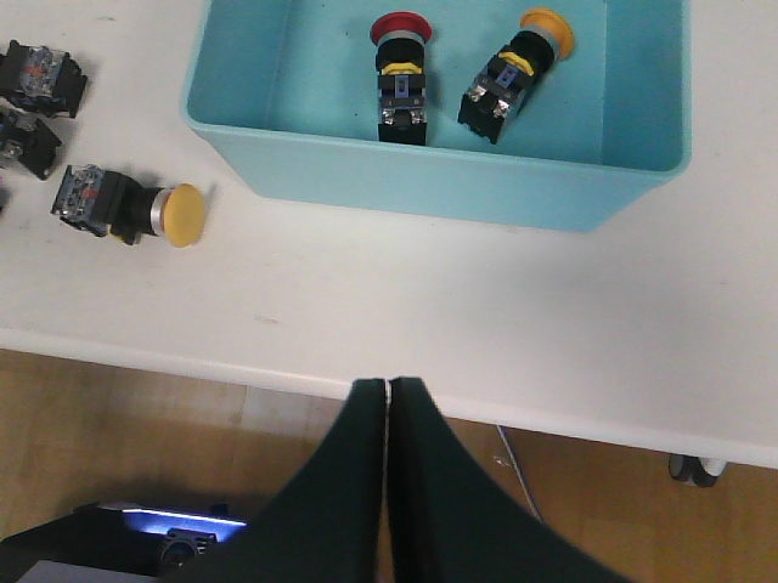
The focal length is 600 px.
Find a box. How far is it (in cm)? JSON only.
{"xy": [280, 94], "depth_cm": 40.4}
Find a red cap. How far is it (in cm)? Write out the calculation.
Location: (395, 21)
Endpoints: (372, 27), (429, 26)
Size in pixels = √((429 - 372)² + (27 - 26)²) = 57 px
Actual size ≈ 3.6 cm
Depth = focal length × actual size / size in pixels = 600 × 3.6 / 57 = 37.9 cm
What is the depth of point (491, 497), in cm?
7.4
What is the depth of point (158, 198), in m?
0.354
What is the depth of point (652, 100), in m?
0.320
